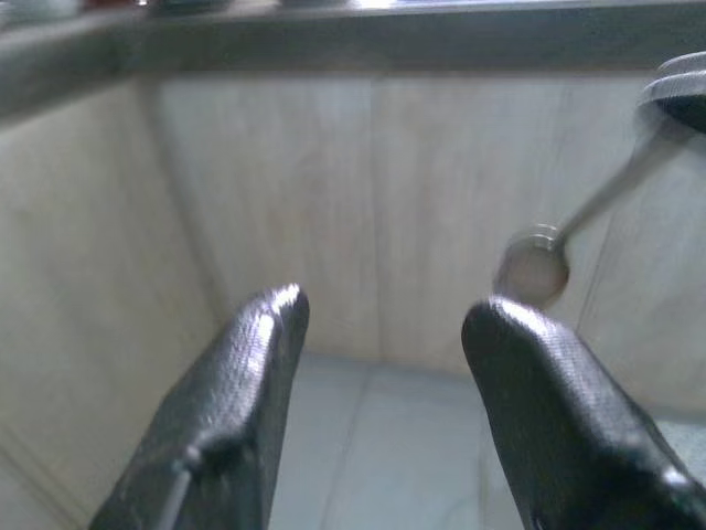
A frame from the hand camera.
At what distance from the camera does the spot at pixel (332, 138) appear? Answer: approx. 81.7 centimetres
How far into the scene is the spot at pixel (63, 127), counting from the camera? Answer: approx. 58.5 centimetres
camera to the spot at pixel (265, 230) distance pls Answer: approx. 102.3 centimetres
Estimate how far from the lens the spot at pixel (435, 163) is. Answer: approx. 77.9 centimetres
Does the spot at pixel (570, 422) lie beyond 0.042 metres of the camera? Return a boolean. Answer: true
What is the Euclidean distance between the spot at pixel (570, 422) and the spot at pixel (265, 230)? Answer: approx. 99.5 centimetres
